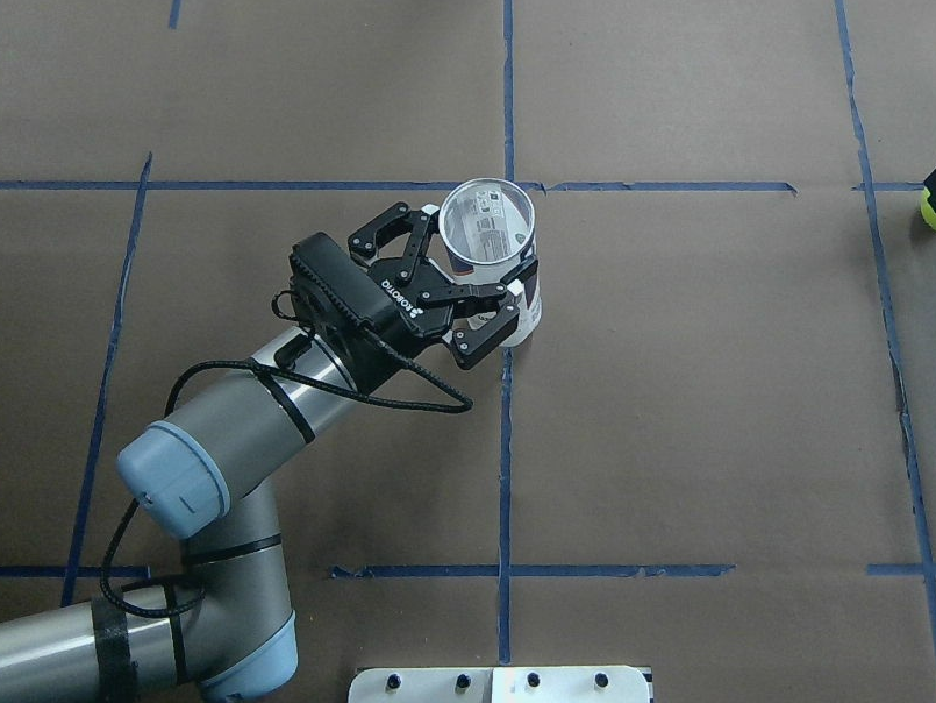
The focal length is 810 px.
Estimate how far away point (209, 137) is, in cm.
91.3
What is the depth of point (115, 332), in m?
0.830
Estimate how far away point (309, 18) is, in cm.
97.6
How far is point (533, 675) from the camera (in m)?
0.709
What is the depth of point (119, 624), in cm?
56.9
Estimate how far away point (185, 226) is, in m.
0.875
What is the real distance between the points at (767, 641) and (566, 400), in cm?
28.4
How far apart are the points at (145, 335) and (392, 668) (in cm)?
40.9
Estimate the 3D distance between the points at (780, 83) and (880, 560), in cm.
52.5
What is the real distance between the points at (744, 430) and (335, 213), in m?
0.485
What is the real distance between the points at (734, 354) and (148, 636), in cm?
57.0
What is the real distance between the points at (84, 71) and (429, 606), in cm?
71.6
